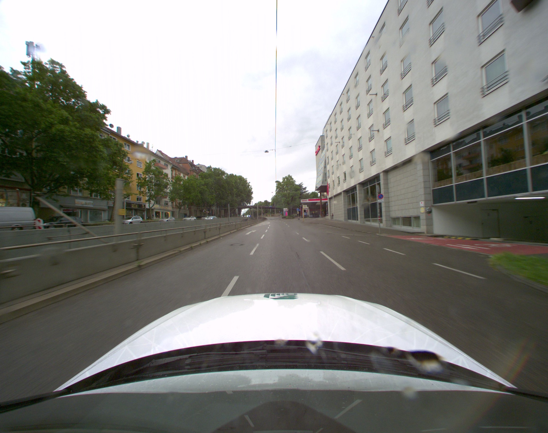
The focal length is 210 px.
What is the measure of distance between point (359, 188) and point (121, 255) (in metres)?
27.0

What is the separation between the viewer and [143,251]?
7085 millimetres

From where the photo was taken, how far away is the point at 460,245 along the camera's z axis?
910cm

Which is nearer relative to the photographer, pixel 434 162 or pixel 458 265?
pixel 458 265

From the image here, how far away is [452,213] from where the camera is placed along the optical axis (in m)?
15.4

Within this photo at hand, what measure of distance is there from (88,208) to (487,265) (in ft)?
161

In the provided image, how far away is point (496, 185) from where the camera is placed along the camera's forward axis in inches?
429

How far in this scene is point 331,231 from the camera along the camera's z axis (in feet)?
64.3

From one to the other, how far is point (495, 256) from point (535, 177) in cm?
709

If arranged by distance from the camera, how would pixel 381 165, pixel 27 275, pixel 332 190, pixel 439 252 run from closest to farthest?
pixel 27 275
pixel 439 252
pixel 381 165
pixel 332 190

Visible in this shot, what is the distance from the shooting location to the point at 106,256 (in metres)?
5.57

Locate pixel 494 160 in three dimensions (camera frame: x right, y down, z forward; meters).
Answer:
(18.41, -4.60, 17.46)

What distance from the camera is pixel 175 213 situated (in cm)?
6426

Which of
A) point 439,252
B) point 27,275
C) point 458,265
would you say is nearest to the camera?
point 27,275

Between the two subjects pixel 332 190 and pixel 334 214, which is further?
pixel 332 190

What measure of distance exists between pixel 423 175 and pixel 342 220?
1841 cm

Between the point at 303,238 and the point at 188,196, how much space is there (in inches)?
1931

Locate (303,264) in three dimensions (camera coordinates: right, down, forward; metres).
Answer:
(0.80, 1.53, 6.51)

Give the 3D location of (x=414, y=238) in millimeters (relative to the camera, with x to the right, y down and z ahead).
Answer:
(7968, 1346, 11925)

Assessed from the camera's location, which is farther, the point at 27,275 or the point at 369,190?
the point at 369,190

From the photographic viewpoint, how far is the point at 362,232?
55.2ft

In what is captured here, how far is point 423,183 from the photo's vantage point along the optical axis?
15.5m

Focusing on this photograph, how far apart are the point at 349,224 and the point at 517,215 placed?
13687 millimetres
